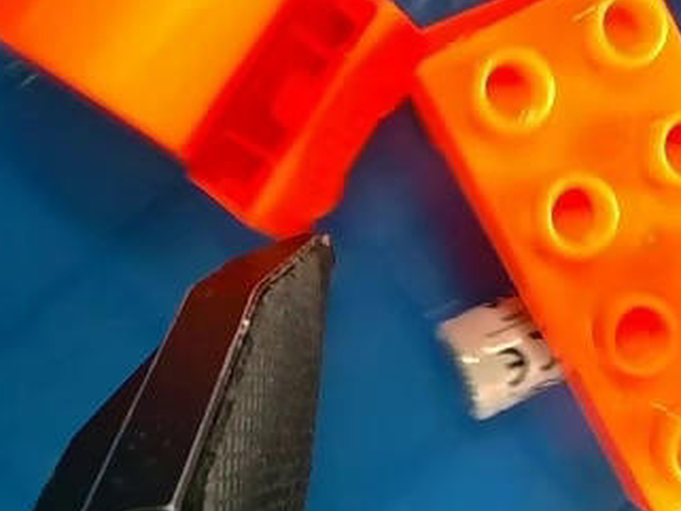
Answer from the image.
[INFO] flat orange brick (x, y): (635, 223)
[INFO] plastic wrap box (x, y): no plastic wrap box in view
